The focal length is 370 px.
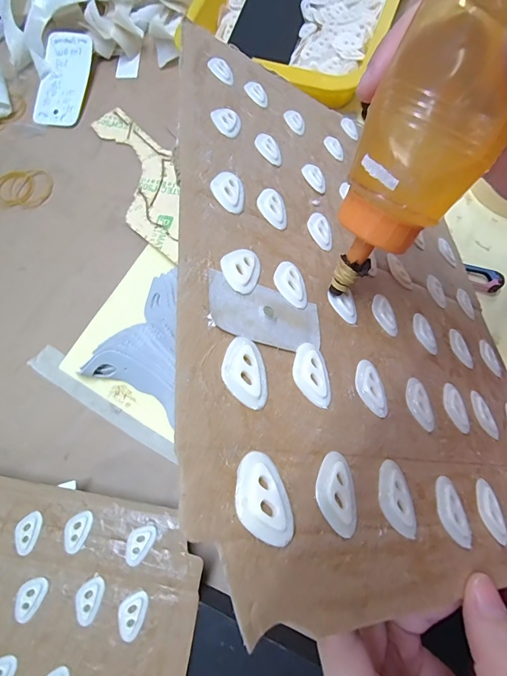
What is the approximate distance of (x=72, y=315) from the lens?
12.88 inches

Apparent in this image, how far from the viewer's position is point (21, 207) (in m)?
0.358

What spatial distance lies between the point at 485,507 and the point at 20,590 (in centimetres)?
27.5

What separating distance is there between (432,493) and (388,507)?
31mm

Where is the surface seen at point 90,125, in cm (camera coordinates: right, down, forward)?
(-16.8, -21.9, 38.4)

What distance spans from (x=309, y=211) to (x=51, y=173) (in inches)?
11.66

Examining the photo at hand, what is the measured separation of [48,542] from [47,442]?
75 mm

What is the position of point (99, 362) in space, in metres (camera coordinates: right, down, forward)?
(-0.123, 0.020, 0.297)

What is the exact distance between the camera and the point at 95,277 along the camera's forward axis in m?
0.335

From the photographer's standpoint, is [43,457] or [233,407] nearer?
[233,407]

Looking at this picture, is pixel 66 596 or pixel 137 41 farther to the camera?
pixel 137 41

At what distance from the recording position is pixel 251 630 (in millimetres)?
96

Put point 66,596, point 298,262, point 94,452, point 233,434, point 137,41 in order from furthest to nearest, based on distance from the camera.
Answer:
1. point 137,41
2. point 94,452
3. point 66,596
4. point 298,262
5. point 233,434

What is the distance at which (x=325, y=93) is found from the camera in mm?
344

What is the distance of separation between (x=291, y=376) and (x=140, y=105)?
14.95 inches

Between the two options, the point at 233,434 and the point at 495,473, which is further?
the point at 495,473

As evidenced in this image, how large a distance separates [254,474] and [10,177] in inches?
15.75

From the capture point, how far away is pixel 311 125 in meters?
0.266

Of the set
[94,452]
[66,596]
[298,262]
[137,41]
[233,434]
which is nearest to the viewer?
[233,434]

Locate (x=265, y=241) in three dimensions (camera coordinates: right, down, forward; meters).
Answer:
(0.005, -0.045, 0.176)

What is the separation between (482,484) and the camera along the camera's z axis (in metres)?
0.175

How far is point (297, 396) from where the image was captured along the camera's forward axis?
139 mm

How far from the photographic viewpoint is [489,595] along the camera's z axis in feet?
0.458
